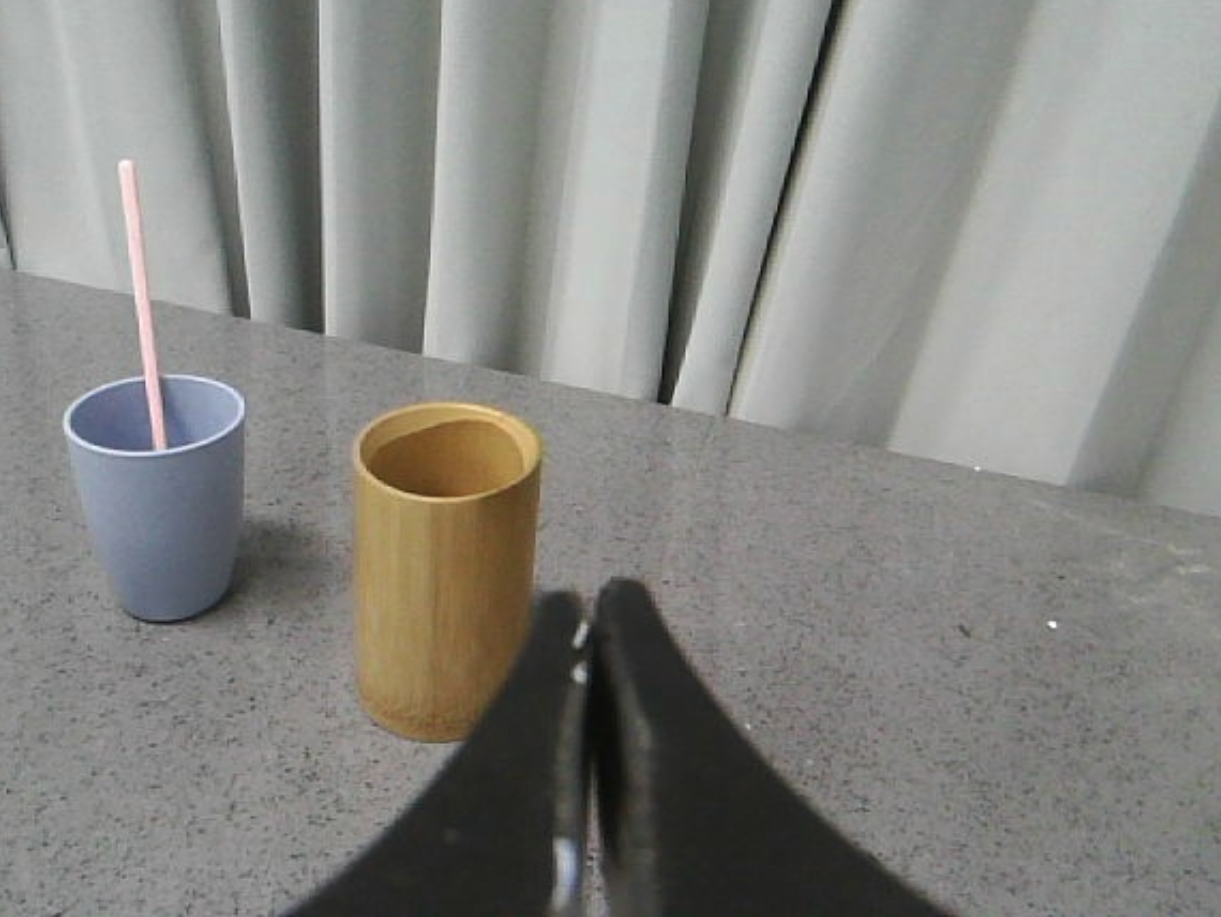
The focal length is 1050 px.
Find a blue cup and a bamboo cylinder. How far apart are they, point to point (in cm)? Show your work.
Blue cup: pixel (161, 510), depth ≈ 47.9 cm
Bamboo cylinder: pixel (448, 472), depth ≈ 49.0 cm
Difference across the image ≈ 12.9 cm
Depth difference = 49.0 − 47.9 = 1.1 cm
Total distance = √(difference across the image² + depth difference²) = √(12.9² + 1.1²) = 12.9 cm
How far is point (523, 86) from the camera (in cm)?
74.0
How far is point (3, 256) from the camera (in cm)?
89.0
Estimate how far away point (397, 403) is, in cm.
74.1
